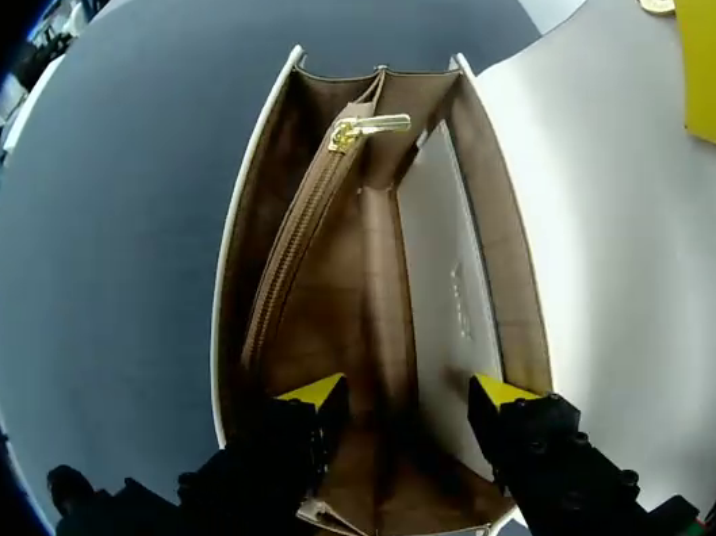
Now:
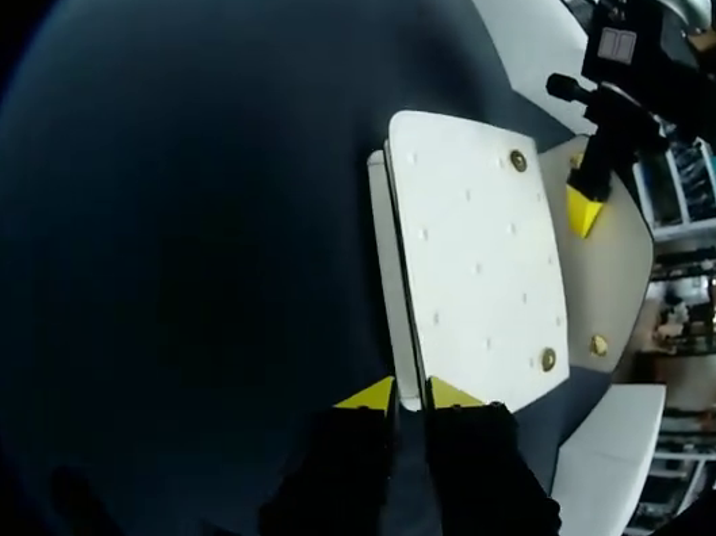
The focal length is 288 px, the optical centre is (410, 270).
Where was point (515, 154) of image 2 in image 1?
moved
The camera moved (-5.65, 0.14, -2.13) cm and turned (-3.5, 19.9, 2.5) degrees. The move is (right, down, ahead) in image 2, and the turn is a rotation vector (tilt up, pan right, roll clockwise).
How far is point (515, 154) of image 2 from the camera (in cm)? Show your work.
Match in image 1: it moved, so can't triangulate
Depth ≈ 18.0 cm
